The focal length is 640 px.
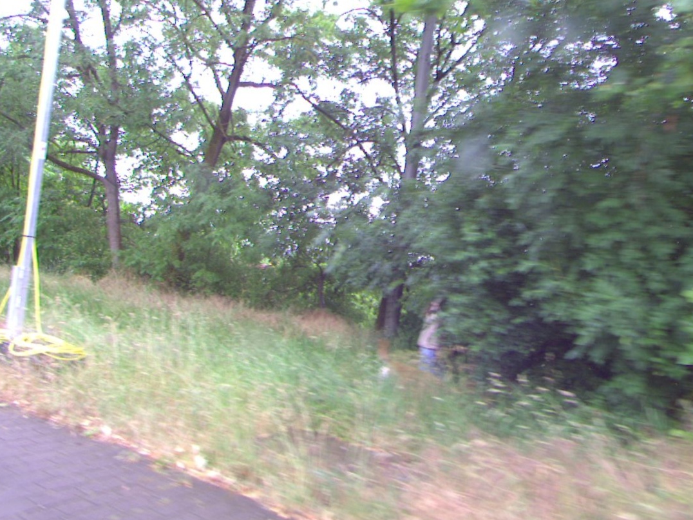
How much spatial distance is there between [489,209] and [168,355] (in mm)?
3576

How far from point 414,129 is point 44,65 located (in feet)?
12.3

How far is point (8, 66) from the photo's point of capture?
39.2 feet

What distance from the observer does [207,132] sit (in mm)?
17882

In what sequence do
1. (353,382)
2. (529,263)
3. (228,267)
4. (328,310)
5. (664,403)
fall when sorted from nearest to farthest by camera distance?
(664,403) → (529,263) → (353,382) → (328,310) → (228,267)

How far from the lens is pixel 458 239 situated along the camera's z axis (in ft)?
18.0

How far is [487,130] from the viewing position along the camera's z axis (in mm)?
4567

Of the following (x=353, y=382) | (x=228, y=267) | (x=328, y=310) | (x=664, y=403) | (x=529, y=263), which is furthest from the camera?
(x=228, y=267)

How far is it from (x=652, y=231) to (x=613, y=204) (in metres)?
0.31

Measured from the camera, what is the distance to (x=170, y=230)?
1388cm

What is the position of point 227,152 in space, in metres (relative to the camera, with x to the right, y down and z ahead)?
(-3.25, -2.83, 17.97)

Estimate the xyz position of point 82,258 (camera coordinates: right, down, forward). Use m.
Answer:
(-6.27, -0.03, 15.82)

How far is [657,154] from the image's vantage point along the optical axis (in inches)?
144

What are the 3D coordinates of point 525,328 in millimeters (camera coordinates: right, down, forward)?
(1605, 587, 5522)

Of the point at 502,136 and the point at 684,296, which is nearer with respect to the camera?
the point at 684,296

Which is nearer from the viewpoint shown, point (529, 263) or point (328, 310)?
point (529, 263)

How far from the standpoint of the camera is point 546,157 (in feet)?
13.6

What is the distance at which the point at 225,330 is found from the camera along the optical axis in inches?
476

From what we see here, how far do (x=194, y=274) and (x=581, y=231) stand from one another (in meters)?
14.4

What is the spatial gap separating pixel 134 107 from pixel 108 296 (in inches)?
148

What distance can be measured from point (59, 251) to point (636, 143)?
16.1 m

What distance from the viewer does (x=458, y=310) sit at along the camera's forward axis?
6.19m

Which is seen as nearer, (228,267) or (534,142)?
(534,142)
